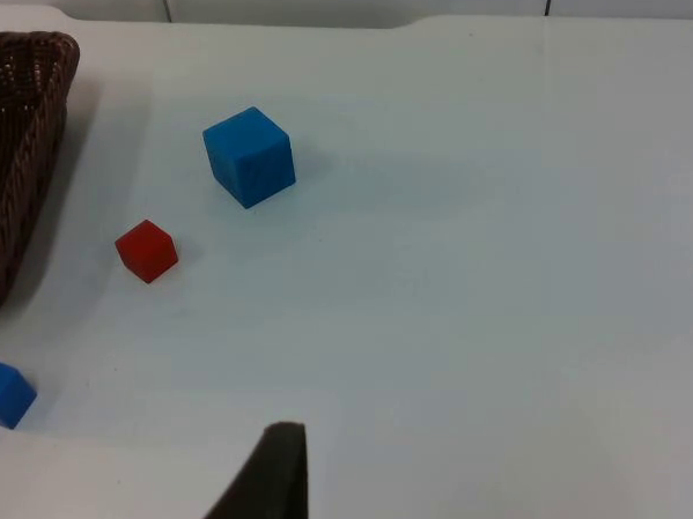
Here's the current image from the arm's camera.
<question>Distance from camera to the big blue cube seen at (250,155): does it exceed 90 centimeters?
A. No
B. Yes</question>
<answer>A.</answer>
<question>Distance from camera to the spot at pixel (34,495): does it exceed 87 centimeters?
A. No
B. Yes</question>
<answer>A.</answer>
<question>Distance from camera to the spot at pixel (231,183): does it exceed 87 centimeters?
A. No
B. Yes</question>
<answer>A.</answer>
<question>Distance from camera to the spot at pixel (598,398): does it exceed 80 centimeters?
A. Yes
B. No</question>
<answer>B.</answer>
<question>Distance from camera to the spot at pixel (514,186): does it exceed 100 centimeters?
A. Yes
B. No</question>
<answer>B.</answer>
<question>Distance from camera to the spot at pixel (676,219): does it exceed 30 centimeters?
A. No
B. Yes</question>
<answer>B.</answer>
